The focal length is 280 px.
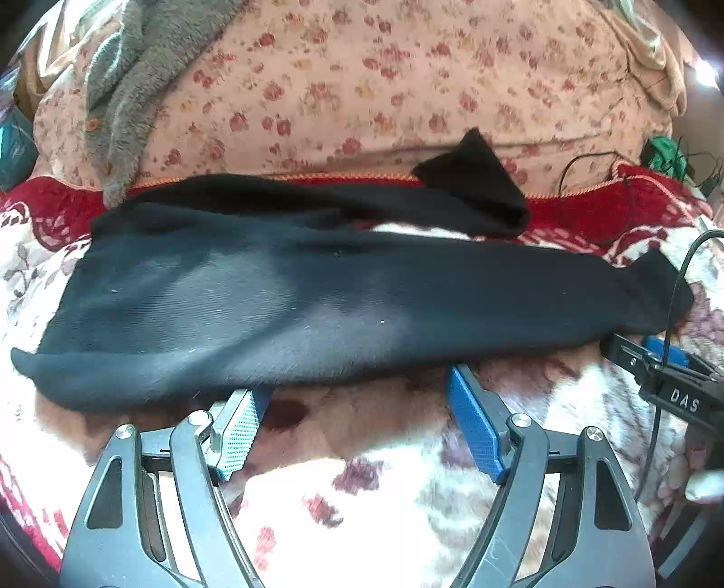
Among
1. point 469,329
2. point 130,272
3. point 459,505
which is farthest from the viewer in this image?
point 130,272

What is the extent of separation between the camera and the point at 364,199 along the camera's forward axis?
0.773 ft

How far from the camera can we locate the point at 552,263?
0.187 meters

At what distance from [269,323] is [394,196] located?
0.599 feet

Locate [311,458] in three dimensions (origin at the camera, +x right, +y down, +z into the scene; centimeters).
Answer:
(-2.2, 7.4, 11.0)

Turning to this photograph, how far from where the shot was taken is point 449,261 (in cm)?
17.9

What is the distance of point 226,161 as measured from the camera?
0.314 meters

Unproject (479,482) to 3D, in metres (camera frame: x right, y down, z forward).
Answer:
(0.054, 0.084, 0.097)

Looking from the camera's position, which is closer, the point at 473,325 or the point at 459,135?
the point at 473,325

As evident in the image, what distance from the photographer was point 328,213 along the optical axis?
0.745 feet

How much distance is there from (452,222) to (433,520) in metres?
0.237

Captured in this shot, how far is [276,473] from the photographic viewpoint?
0.103 meters

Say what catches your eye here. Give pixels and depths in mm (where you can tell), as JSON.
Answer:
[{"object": "floral quilt", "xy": [384, 82], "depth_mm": 285}, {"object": "grey fleece garment", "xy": [131, 90]}]

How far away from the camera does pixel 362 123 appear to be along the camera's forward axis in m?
0.301

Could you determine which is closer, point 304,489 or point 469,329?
point 304,489

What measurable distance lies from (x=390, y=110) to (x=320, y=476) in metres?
0.371

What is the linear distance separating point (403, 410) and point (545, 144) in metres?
0.415

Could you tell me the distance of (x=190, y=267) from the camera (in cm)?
17.0
